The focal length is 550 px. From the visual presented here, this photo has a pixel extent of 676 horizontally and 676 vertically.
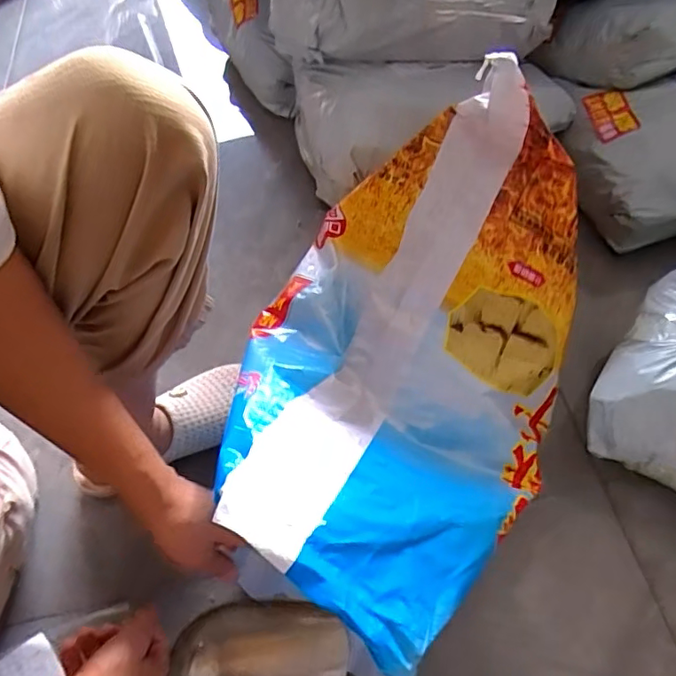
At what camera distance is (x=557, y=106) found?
2.374 ft

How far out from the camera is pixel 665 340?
21.78 inches

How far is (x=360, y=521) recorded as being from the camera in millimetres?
441

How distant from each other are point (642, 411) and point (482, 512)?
19.1 centimetres

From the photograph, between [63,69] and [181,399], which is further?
[181,399]

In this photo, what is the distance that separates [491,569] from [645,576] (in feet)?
0.529

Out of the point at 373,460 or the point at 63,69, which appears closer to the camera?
the point at 63,69

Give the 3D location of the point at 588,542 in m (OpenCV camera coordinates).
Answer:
(0.272, 0.220, 0.601)

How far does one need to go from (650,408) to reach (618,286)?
0.346 m

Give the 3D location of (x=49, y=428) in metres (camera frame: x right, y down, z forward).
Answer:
(-0.198, 0.061, 0.389)

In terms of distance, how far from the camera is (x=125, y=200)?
358mm

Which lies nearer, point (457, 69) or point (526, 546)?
point (526, 546)

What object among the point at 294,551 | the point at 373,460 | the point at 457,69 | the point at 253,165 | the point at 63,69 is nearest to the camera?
the point at 63,69

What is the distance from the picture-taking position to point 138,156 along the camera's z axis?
34.1 cm

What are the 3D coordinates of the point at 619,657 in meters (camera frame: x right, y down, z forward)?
(0.276, 0.311, 0.548)

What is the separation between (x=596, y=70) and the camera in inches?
29.10

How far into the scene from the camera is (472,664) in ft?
1.801

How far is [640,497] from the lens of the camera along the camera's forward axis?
615 millimetres

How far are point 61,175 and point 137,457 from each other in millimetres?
207

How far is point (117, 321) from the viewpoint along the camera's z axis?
1.477 feet

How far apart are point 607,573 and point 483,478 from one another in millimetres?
170

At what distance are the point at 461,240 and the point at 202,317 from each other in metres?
0.275

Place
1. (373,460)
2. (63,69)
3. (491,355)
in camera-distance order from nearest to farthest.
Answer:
1. (63,69)
2. (373,460)
3. (491,355)
